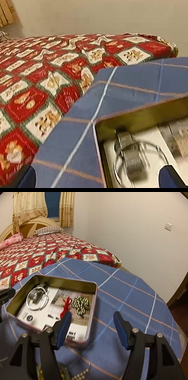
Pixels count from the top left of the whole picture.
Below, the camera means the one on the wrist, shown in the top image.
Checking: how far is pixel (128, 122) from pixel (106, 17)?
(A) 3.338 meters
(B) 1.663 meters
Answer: B
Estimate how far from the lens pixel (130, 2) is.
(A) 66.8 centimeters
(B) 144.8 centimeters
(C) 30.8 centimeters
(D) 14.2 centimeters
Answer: B
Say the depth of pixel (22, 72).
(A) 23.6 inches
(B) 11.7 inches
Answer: A
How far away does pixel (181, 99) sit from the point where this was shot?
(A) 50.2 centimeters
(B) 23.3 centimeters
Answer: B
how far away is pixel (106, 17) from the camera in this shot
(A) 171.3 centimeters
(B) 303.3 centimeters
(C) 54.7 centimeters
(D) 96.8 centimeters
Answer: A
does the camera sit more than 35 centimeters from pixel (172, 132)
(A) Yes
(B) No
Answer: B
